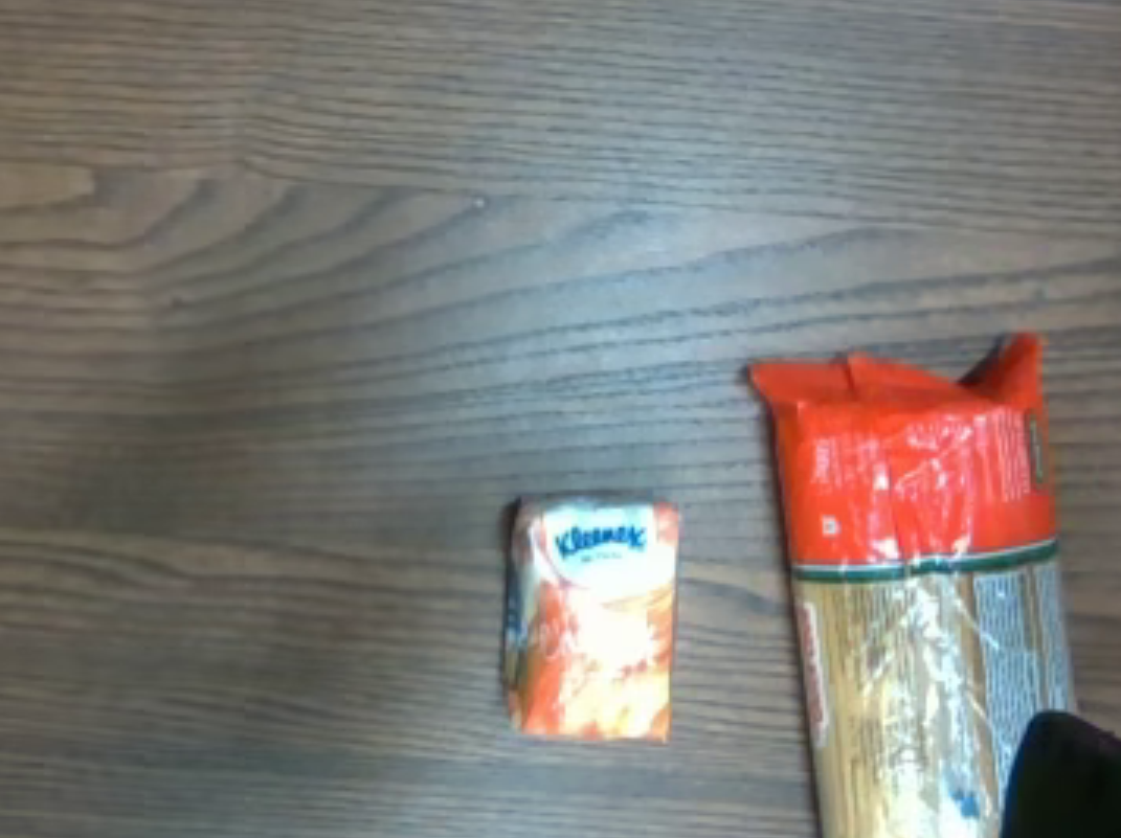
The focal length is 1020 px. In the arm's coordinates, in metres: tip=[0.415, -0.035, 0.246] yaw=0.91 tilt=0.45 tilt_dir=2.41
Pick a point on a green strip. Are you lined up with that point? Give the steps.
Green strip: pixel (959, 563)
Going straight down, the gripper lands at: (424, 509)
Offset right in the image ≈ 0.169 m
Offset up in the image ≈ -0.013 m
Image right, in the arm's axes = (cos(yaw), sin(yaw)) = (cos(0.91), sin(0.91)) = (0.614, 0.790)
Image up, in the arm's axes = (-sin(yaw), cos(yaw)) = (-0.790, 0.614)
Move = offset right · image right + offset up · image up = 0.169 · (0.614, 0.790) + (-0.013) · (-0.790, 0.614) = (0.114, 0.126) m
Target = tip + move = (0.415, -0.035) + (0.114, 0.126) = (0.529, 0.091) m
Distance to move = √(0.114² + 0.126²) = 0.170 m
Lined up (within 0.02 m)? 0.170 ≥ 0.02, so no
